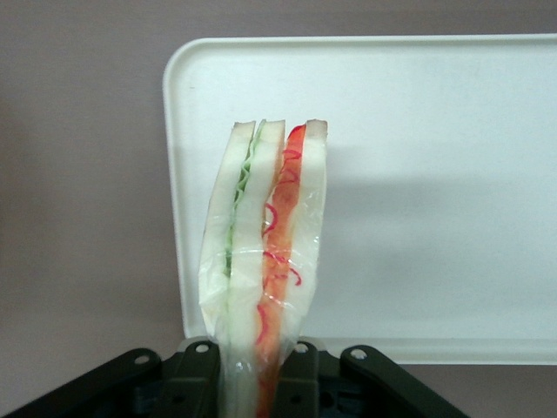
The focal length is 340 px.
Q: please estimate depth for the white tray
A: 27.9 centimeters
